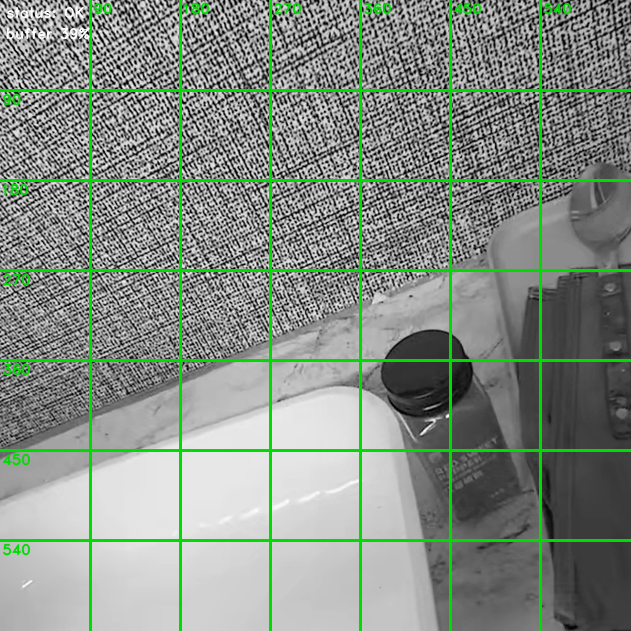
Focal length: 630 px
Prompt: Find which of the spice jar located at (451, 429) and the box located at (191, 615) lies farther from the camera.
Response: box

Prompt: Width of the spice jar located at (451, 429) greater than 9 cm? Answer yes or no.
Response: No.

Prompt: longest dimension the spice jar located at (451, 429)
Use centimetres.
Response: 10.9

